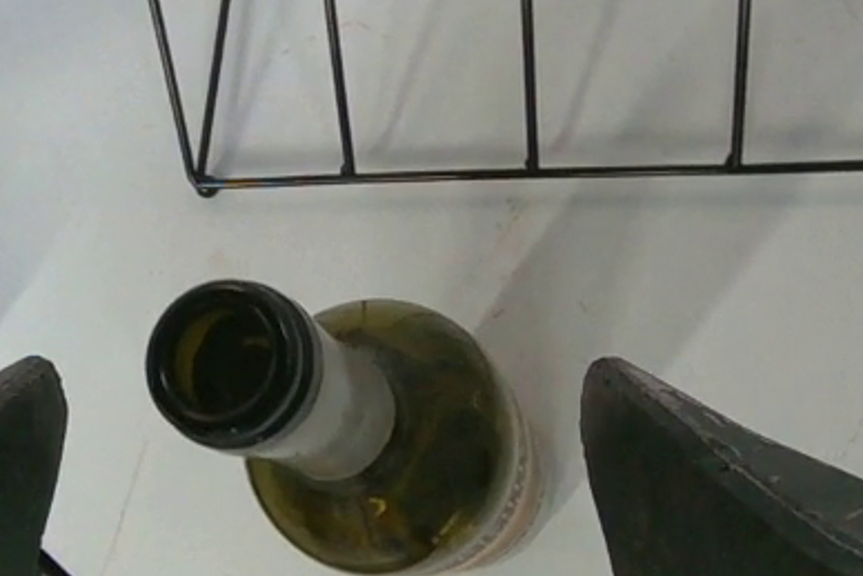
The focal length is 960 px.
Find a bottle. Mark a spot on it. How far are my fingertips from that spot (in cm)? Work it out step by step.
Where the fingertips would meet: pixel (316, 382), depth ≈ 14.9 cm
Bottle: pixel (356, 396), depth ≈ 18.4 cm
Ahead = object depth - fingertip depth = 18.4 - 14.9 = 3.5 cm
Right of the fingertips ≈ 0.7 cm
Down from the fingertips ≈ 0.7 cm
Distance = sqrt(ahead^2 + right^2 + down^2) = sqrt(3.5^2 + 0.7^2 + 0.7^2) = 3.6 cm
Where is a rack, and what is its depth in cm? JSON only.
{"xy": [748, 165], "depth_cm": 42.4}
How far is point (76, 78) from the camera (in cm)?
54.5
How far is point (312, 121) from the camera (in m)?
0.49
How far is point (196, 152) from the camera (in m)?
0.51
